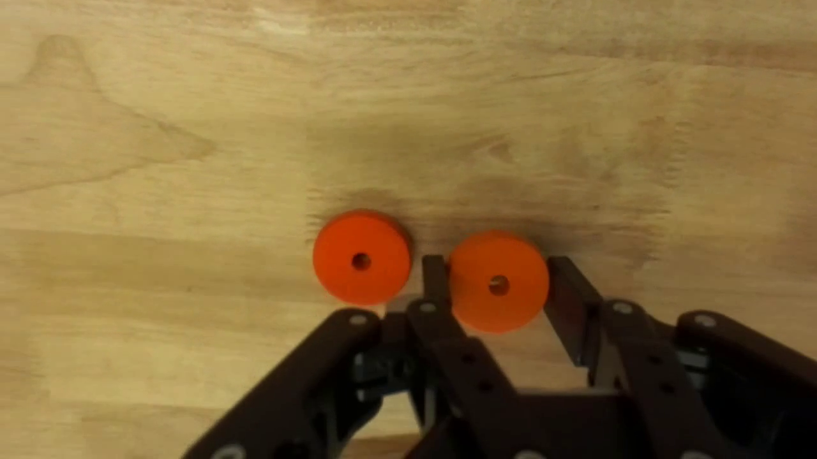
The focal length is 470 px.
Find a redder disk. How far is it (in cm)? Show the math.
Location: (376, 275)
Edge pixels: (313, 252), (412, 263)
Apparent size = sqrt((412 - 313)**2 + (263 - 252)**2) = 100 px
True size ~ 3.6 cm
Distance = focal length * true size / apparent size = 470 * 3.6 / 100 = 16.9 cm
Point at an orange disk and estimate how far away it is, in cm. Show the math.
Location: (494, 306)
Edge pixels: (497, 230), (501, 332)
Apparent size = sqrt((501 - 497)**2 + (332 - 230)**2) = 102 px
True size ~ 3.6 cm
Distance = focal length * true size / apparent size = 470 * 3.6 / 102 = 16.6 cm
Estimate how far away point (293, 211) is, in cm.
17.4
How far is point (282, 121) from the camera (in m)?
0.16
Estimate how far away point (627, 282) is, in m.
0.18
